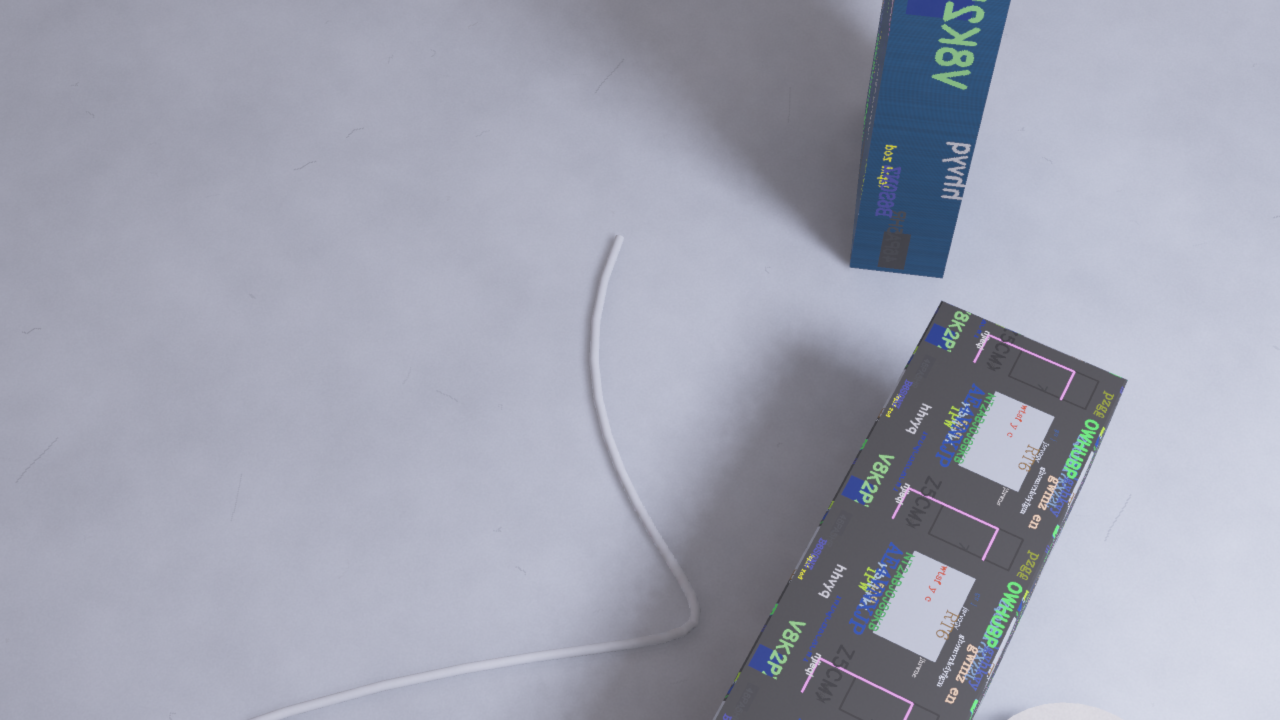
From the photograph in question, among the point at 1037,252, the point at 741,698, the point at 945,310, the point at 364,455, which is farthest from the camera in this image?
the point at 1037,252

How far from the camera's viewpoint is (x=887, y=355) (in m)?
0.68

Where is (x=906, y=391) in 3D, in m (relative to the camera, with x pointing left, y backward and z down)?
(-0.085, -0.595, 0.010)

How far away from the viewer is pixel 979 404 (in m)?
0.59

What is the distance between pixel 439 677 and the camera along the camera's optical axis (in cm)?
61.4

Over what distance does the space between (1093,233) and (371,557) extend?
0.30m

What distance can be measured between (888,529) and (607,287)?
0.18 metres

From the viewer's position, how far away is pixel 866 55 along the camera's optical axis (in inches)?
30.01

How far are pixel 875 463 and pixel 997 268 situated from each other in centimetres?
15.5

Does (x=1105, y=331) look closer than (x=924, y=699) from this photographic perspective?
No

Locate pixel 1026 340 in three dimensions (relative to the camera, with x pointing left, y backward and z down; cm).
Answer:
(-12.5, -60.5, -0.6)

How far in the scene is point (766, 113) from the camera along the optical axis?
0.75 metres

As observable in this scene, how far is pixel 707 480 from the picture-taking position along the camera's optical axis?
656 millimetres

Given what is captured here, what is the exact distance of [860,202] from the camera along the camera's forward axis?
670mm

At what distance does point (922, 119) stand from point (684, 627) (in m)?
0.19

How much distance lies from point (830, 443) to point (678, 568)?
75mm

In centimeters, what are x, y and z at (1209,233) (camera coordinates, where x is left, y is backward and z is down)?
(-21.8, -71.5, -4.8)

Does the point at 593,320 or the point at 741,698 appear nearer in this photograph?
the point at 741,698

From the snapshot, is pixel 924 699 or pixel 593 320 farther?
pixel 593 320

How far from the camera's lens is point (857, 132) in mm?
741

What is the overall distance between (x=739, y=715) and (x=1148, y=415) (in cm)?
22.1

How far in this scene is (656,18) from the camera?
2.535ft

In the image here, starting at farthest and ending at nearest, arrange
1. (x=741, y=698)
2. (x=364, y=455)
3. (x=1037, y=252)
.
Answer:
(x=1037, y=252) > (x=364, y=455) > (x=741, y=698)
